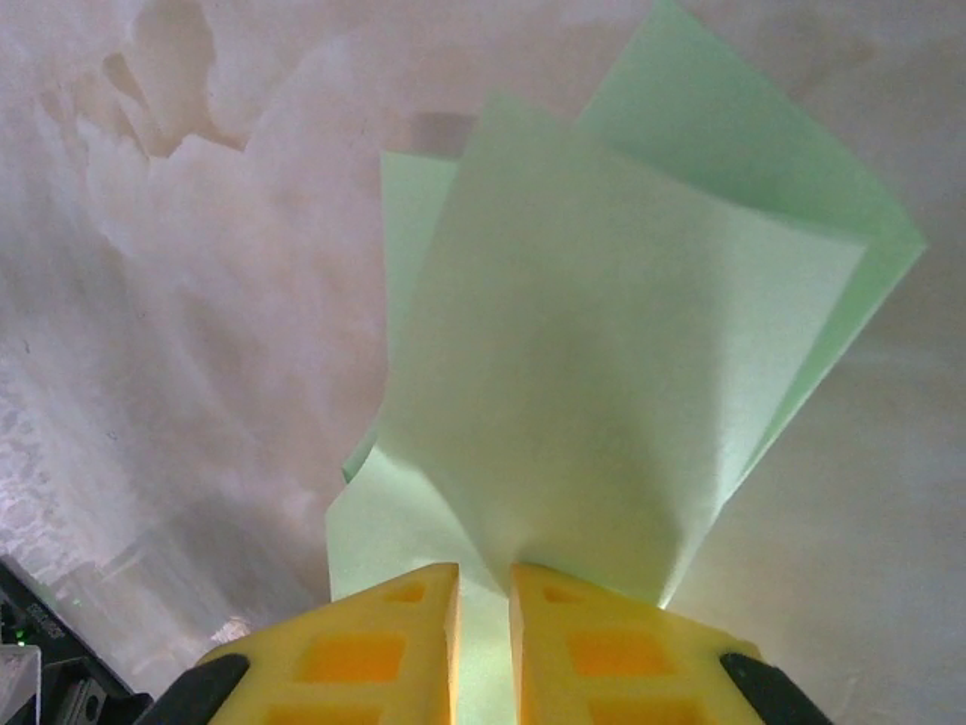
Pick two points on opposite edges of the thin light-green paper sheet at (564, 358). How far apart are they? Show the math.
Physical size ≈ 6.3 cm
Edge pixels: (384, 204), (727, 498)
Size in the image = √((727 - 384)² + (498 - 204)²) = 452 px
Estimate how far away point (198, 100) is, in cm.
10.9
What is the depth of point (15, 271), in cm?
19.7
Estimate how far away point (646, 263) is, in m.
0.07
